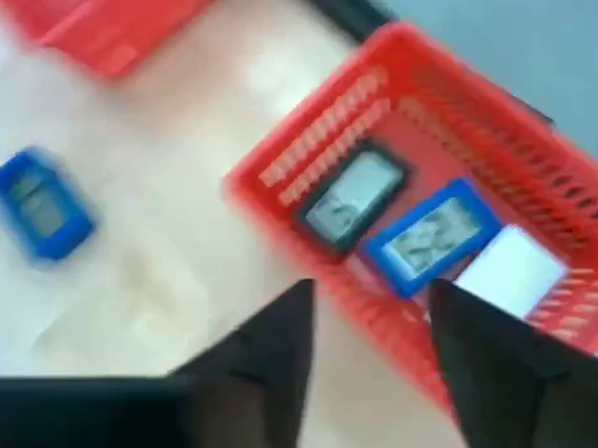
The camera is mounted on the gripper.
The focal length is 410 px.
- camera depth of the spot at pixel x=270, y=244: 22.7 centimetres
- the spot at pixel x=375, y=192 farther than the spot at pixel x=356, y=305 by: 4.3 centimetres
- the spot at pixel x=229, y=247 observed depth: 23.0 centimetres
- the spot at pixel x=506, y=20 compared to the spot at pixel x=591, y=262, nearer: the spot at pixel x=591, y=262
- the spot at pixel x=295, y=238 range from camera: 17.6 centimetres
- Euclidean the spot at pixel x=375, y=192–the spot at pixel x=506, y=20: 13.5 centimetres
